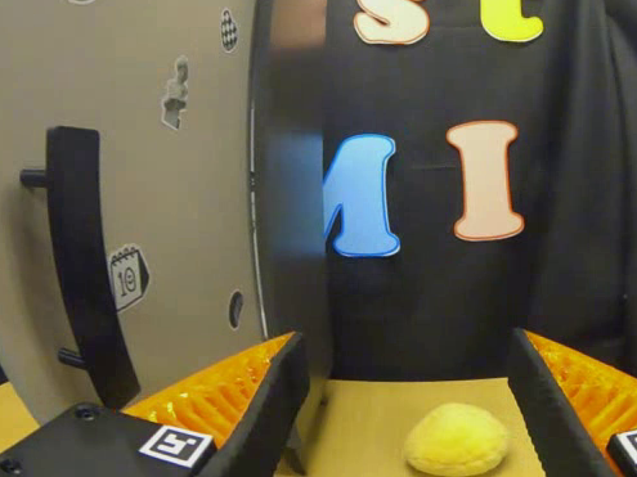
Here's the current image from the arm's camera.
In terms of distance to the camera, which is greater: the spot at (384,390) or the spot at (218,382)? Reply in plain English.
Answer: Farther: the spot at (384,390)
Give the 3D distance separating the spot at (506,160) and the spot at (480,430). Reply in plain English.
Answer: About 24.7 inches.
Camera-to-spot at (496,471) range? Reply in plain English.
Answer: Approximately 20.8 inches.
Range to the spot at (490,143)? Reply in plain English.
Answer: The camera is 31.9 inches from the spot at (490,143).
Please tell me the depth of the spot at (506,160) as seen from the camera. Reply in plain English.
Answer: Roughly 31.7 inches.
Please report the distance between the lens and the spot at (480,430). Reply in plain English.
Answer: Around 21.9 inches.
